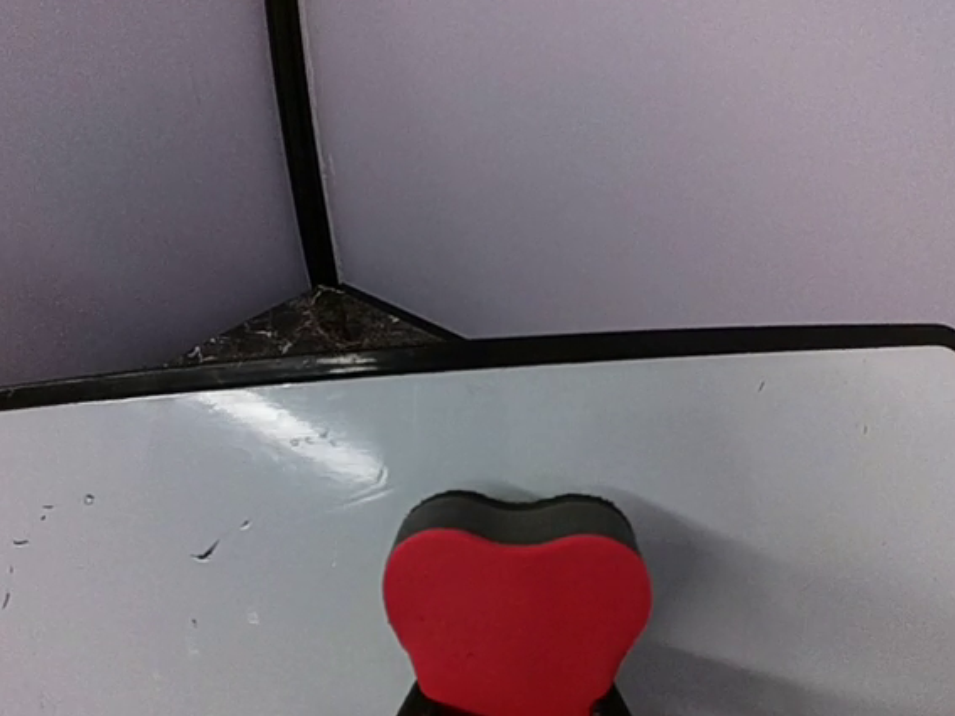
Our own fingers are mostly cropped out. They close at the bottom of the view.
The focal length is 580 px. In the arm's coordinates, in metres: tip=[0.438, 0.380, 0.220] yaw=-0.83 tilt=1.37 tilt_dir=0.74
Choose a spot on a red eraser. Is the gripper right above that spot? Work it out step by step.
Red eraser: at (516, 603)
Where the gripper would land: (512, 697)
Error right in the picture ≈ 0.001 m
Error up in the picture ≈ 0.001 m
Picture right, in the arm's axes = (cos(yaw), sin(yaw)) = (cos(-0.83), sin(-0.83)) = (0.675, -0.738)
Picture up, in the arm's axes = (-sin(yaw), cos(yaw)) = (0.738, 0.675)
Move = error right · picture right + error up · picture up = 0.001 · (0.675, -0.738) + 0.001 · (0.738, 0.675) = (0.001, 0.000) m
New position = tip + move = (0.438, 0.380) + (0.001, 0.000) = (0.439, 0.380) m
Length of the move = √(0.001² + 0.000²) = 0.001 m
Lined up (within 0.02 m)? 0.001 < 0.02, so yes
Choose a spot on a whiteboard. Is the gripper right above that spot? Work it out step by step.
Whiteboard: at (194, 521)
Where the gripper would land: (512, 697)
Error right in the picture ≈ -0.069 m
Error up in the picture ≈ 0.029 m
Picture right, in the arm's axes = (cos(yaw), sin(yaw)) = (cos(-0.83), sin(-0.83)) = (0.675, -0.738)
Picture up, in the arm's axes = (-sin(yaw), cos(yaw)) = (0.738, 0.675)
Move = error right · picture right + error up · picture up = -0.069 · (0.675, -0.738) + 0.029 · (0.738, 0.675) = (-0.025, 0.070) m
New position = tip + move = (0.438, 0.380) + (-0.025, 0.070) = (0.413, 0.450) m
Length of the move = √((-0.025)² + 0.070²) = 0.074 m
Lined up (within 0.02 m)? 0.074 ≥ 0.02, so no
